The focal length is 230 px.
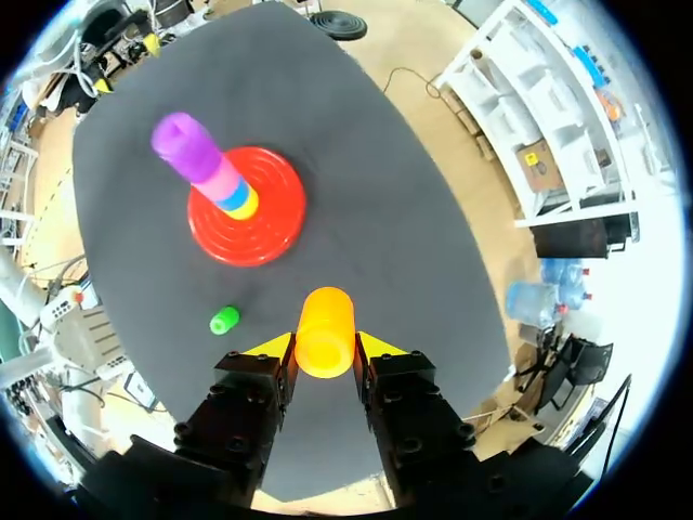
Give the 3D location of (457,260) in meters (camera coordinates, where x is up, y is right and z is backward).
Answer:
(-0.012, 0.209, -0.346)

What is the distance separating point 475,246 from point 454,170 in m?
1.040

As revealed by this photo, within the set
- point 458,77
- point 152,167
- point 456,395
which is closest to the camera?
point 152,167

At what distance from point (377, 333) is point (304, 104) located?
15.15 inches

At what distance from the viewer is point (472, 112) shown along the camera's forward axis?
39.86 inches

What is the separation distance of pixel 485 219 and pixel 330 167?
127.1 centimetres

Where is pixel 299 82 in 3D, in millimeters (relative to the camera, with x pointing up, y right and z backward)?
(298, -59, -317)

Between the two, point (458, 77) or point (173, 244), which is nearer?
point (173, 244)

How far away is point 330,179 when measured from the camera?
32.4cm

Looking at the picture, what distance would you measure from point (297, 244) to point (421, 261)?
19.1 centimetres

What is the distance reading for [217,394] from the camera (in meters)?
0.063

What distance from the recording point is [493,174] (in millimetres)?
1182

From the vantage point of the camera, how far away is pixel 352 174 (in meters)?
0.327

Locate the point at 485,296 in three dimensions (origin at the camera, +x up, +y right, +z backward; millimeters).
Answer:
(-80, 283, -353)

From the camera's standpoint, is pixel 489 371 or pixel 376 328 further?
pixel 489 371

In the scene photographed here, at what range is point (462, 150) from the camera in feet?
3.805

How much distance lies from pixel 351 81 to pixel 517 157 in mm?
1367

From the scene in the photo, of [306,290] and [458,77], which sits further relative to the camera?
[458,77]

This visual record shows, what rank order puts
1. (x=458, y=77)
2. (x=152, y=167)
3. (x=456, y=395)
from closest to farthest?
1. (x=152, y=167)
2. (x=456, y=395)
3. (x=458, y=77)

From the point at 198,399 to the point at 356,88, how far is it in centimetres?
62.0

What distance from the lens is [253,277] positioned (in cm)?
31.1

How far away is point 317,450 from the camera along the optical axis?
310 mm

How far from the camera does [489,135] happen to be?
1.009 meters
